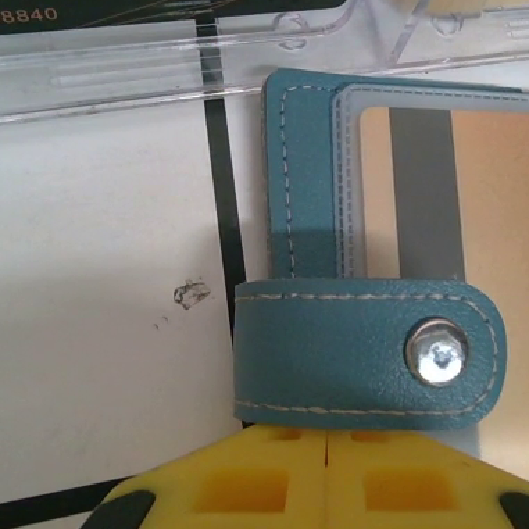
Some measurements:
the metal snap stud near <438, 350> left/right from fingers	right: 15 mm
